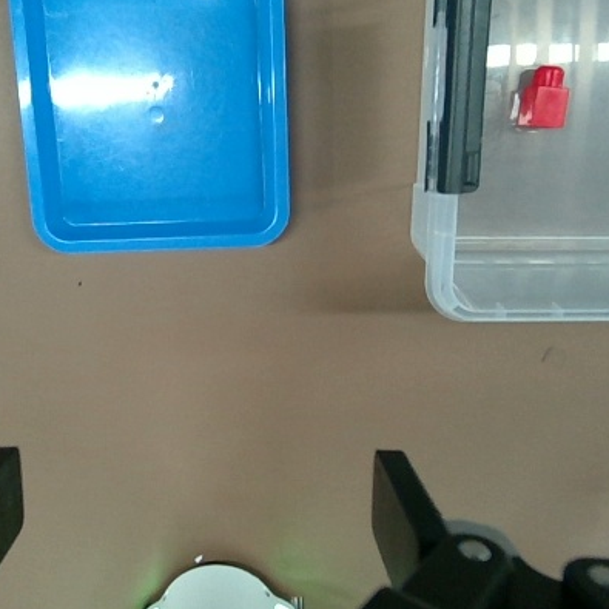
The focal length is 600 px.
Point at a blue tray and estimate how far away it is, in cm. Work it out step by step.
Location: (148, 67)
Edge pixels: (17, 82), (285, 67)
Span in pixels = sqrt((285 - 17)^2 + (82 - 67)^2) = 268 px
Actual span ≈ 26.5 cm
Depth = focal length * actual span / span in pixels = 600 * 26.5 / 268 = 59.3 cm
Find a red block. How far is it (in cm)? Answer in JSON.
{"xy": [538, 97], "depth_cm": 56.4}
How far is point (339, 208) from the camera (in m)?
0.63
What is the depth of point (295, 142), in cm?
61.8
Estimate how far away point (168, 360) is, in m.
0.67
